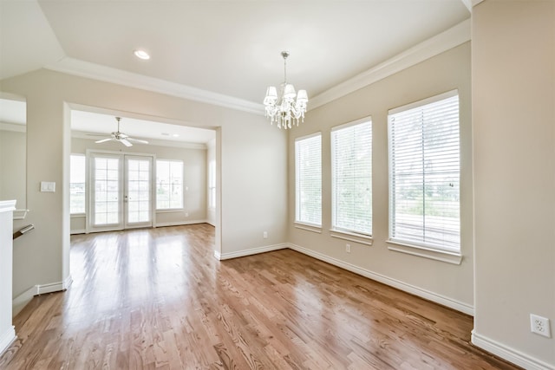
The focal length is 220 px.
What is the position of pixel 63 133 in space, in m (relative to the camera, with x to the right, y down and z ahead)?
(-2.71, -0.66, 2.78)

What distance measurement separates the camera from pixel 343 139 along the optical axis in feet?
11.7

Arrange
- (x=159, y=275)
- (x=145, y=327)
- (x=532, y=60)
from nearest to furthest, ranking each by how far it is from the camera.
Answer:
(x=532, y=60)
(x=145, y=327)
(x=159, y=275)

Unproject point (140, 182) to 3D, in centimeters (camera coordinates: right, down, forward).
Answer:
(-435, -8, 698)

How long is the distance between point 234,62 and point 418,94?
7.58ft

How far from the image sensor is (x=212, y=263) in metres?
3.78

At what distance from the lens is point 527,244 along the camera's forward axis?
155 centimetres

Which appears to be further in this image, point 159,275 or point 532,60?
point 159,275

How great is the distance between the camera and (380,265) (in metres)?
2.98

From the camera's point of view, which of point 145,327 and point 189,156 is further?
point 189,156

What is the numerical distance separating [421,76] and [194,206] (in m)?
7.37

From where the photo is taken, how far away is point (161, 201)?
7.31 meters

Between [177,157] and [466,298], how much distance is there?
7.86 meters

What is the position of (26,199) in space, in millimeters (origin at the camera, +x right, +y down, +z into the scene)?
(-2996, 176, 2615)

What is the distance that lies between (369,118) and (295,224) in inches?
98.0

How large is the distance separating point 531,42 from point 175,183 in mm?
8093

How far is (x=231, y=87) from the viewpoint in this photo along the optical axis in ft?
11.6

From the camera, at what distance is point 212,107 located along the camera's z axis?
152 inches

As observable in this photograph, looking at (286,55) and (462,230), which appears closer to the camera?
(462,230)

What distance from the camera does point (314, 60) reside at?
9.21 ft

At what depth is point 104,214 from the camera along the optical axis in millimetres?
6426

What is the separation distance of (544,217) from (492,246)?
368 mm

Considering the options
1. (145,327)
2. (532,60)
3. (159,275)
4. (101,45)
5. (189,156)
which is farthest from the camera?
(189,156)
